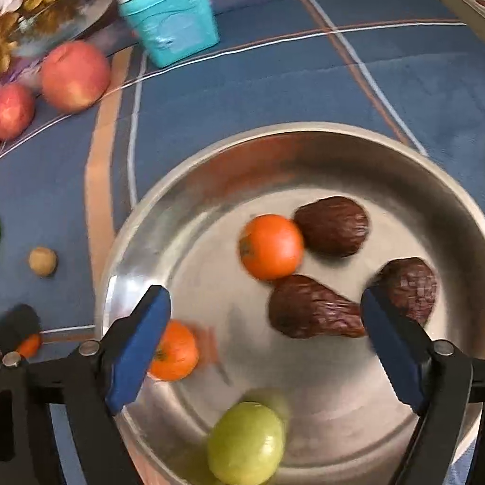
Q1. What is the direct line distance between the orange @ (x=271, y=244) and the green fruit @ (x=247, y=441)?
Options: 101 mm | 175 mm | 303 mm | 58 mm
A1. 101 mm

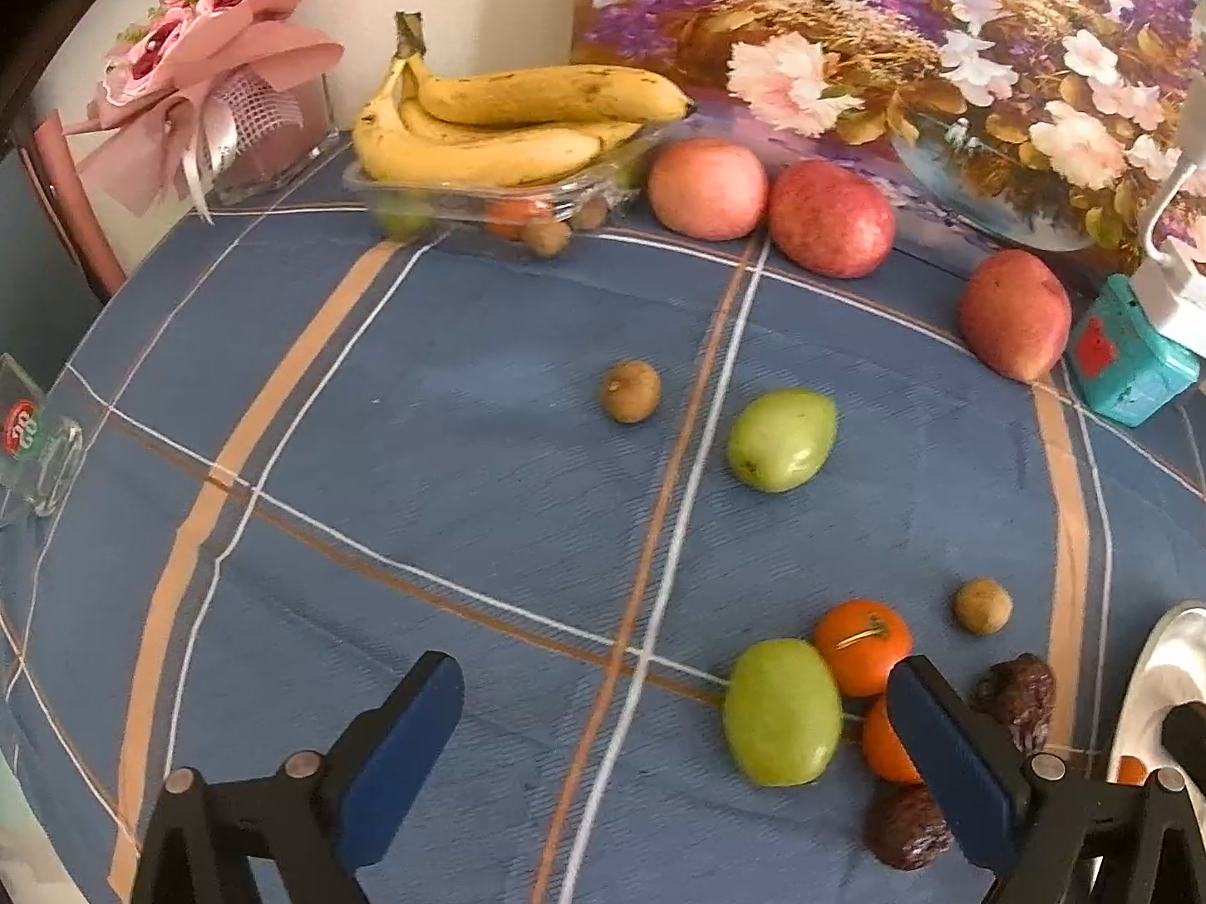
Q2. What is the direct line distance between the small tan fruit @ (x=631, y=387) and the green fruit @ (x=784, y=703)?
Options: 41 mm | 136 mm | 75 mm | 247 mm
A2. 136 mm

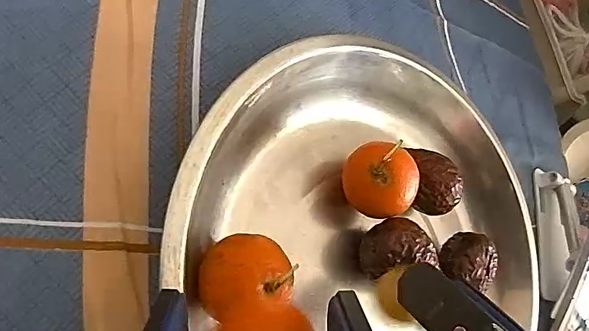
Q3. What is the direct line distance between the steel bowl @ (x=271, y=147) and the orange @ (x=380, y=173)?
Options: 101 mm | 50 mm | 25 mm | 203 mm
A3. 50 mm

